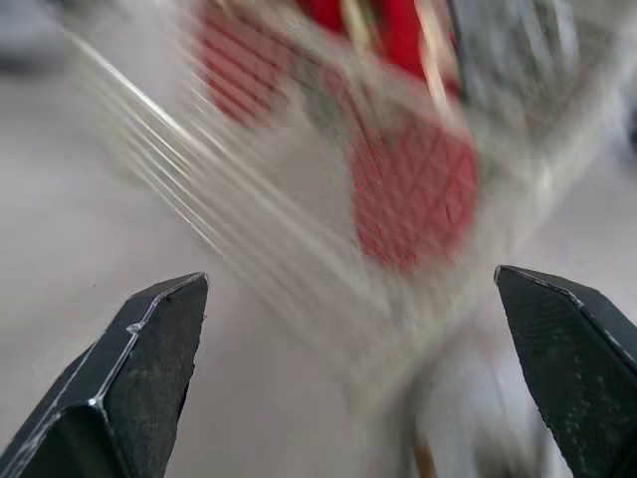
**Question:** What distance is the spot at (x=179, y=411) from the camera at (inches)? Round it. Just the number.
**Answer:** 3

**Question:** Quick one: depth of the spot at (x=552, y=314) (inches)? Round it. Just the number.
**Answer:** 3

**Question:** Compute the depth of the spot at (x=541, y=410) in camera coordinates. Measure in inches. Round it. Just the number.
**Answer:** 3

